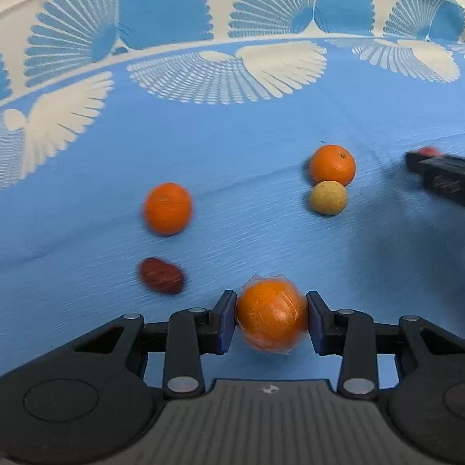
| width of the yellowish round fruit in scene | 2.9 cm. |
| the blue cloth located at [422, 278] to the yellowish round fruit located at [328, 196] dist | 9.2 cm. |
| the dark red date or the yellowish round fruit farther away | The yellowish round fruit. |
